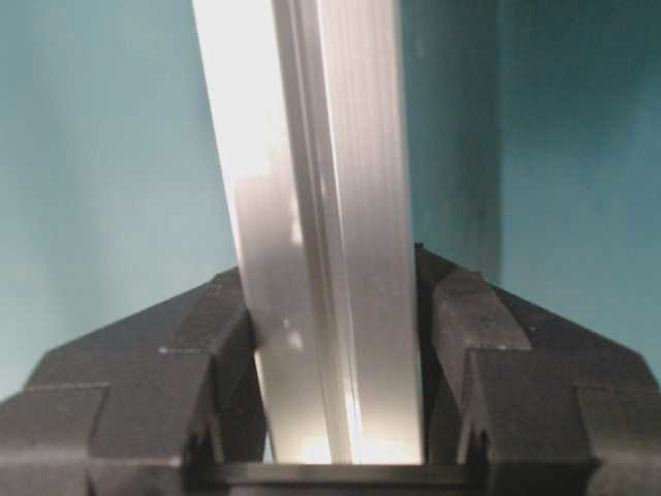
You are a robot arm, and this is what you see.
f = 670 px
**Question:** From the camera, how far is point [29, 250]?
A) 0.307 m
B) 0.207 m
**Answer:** B

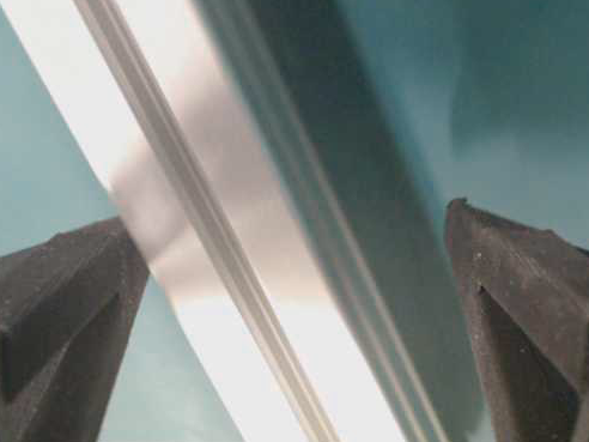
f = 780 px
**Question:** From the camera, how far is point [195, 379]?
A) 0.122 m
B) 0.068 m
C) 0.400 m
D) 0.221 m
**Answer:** D

